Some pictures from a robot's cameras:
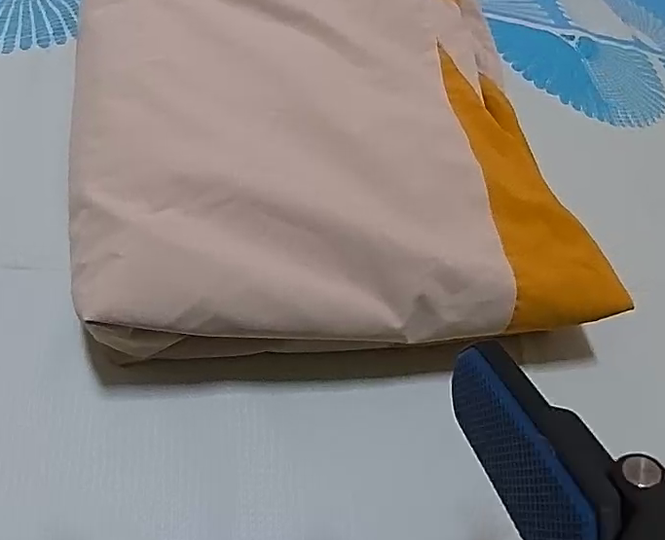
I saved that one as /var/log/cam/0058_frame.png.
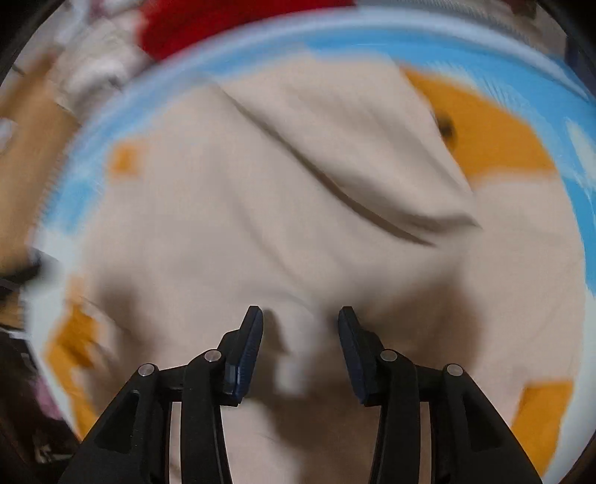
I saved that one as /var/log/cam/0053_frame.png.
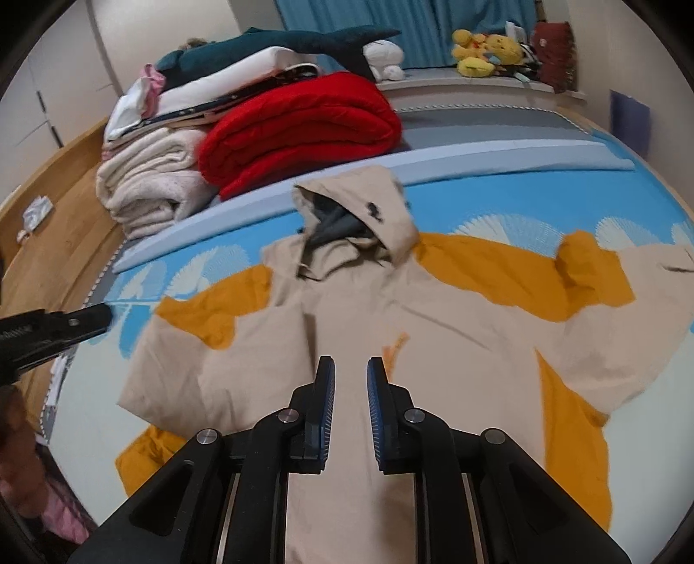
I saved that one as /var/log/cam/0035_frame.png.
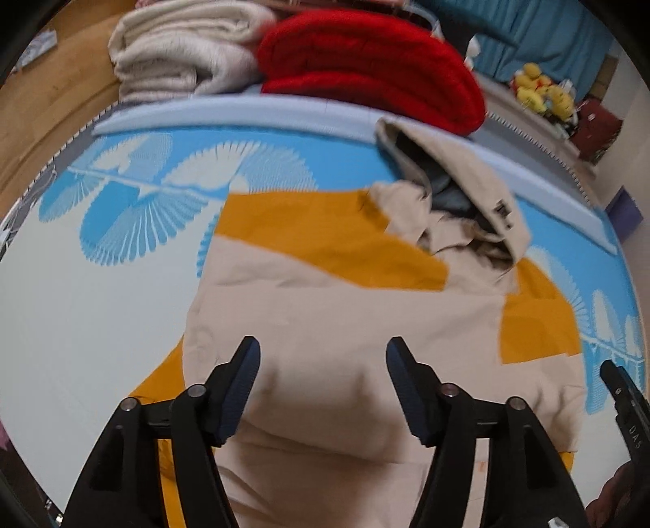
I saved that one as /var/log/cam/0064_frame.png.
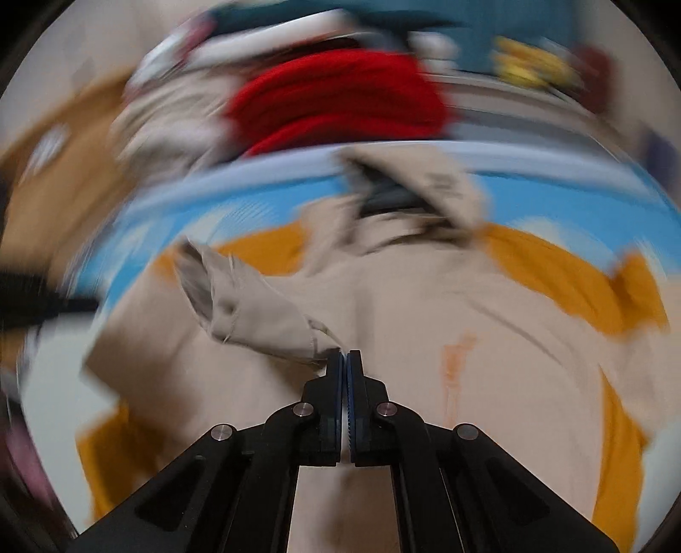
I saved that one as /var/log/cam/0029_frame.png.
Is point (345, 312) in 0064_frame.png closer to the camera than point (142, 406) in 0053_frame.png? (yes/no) No
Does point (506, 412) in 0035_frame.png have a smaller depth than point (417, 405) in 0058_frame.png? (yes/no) Yes
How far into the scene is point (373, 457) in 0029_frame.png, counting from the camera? 0.064 metres
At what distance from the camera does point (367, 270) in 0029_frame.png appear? 0.279 metres
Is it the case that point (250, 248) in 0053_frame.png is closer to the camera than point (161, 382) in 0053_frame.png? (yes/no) No
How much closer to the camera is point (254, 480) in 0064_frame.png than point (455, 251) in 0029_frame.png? 0.111 metres
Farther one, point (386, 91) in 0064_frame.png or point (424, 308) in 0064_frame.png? Point (386, 91) in 0064_frame.png
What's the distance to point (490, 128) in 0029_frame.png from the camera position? 0.616 metres
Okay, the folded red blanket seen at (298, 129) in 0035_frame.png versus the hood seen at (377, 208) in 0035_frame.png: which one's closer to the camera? The hood
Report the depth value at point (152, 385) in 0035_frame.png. 0.255 metres
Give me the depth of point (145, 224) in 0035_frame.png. 0.780 metres
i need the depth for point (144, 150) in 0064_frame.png 0.370 metres
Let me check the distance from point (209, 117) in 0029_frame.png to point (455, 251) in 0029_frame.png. 0.747 metres
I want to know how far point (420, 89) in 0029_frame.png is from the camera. 0.437 metres
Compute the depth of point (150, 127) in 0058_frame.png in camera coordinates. 0.278 metres
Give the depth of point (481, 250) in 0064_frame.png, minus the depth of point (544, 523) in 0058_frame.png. 0.210 metres
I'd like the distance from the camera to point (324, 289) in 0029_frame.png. 0.261 metres
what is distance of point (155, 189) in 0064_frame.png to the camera 0.317 metres
